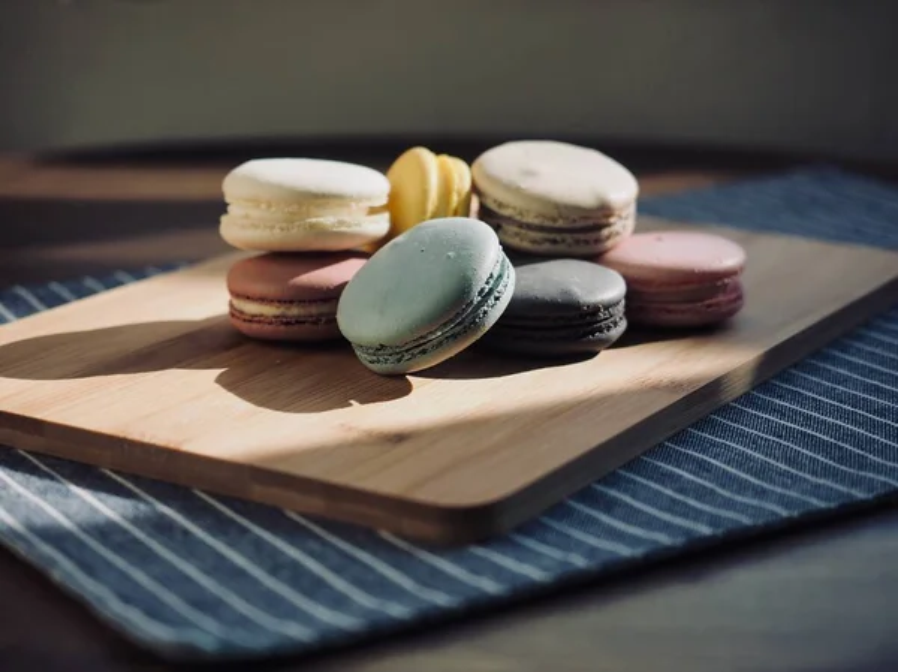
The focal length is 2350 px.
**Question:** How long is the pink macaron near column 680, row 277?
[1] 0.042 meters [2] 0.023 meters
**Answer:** 1

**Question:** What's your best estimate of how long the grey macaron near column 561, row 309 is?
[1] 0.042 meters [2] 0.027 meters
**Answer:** 1

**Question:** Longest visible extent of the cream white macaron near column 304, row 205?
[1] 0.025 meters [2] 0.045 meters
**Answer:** 2

